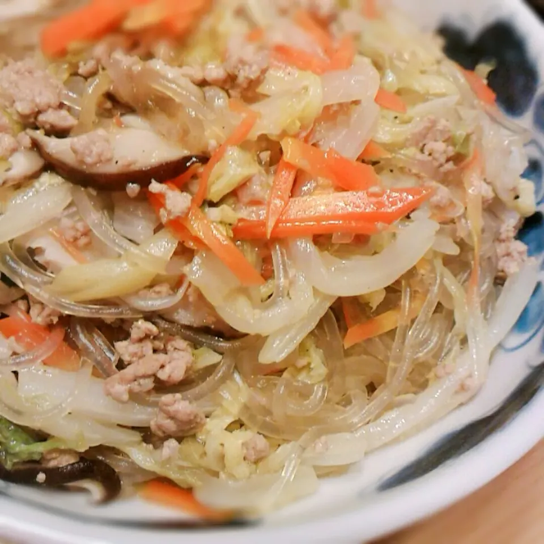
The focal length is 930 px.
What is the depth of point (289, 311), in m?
0.216
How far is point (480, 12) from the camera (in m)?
0.269
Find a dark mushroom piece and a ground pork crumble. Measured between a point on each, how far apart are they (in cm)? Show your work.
Dark mushroom piece: pixel (124, 161), depth ≈ 21.5 cm
Ground pork crumble: pixel (148, 361), depth ≈ 21.6 cm
Offset in the image plane ≈ 4.7 cm
Depth offset = 21.6 − 21.5 = 0.1 cm
Straight-line distance = √(offset in the image plane² + depth offset²) = √(4.7² + 0.1²) = 4.7 cm
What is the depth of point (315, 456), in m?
0.218
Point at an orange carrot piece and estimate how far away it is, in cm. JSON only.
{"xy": [336, 215], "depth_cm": 21.6}
